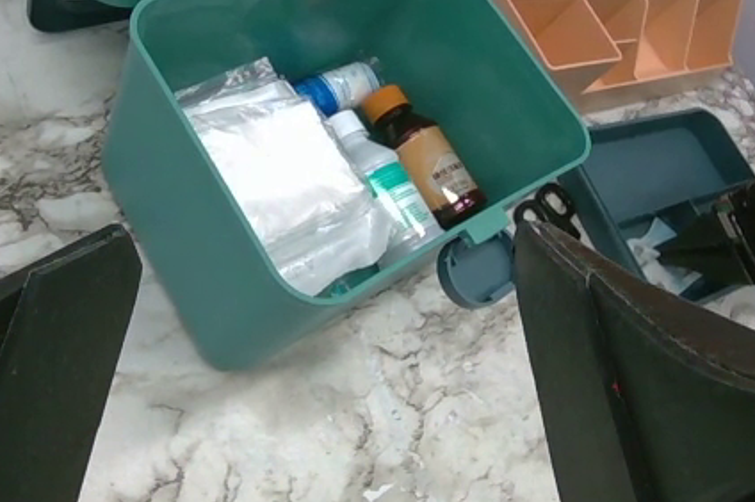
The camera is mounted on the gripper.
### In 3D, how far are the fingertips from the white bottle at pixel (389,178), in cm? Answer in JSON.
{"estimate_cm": 26.7}

